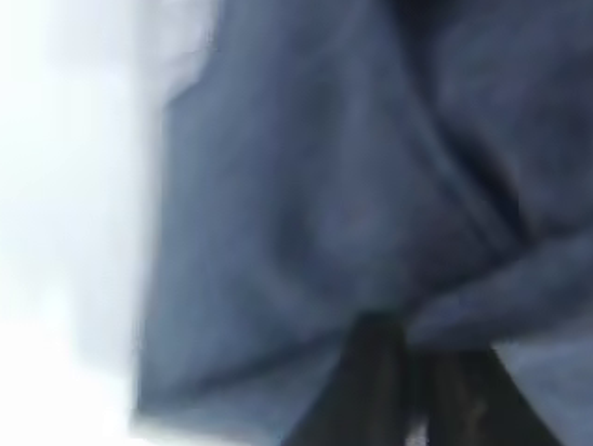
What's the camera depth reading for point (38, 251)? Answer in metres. 0.216 metres
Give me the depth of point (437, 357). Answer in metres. 0.103 metres
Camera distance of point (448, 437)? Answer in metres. 0.089 metres
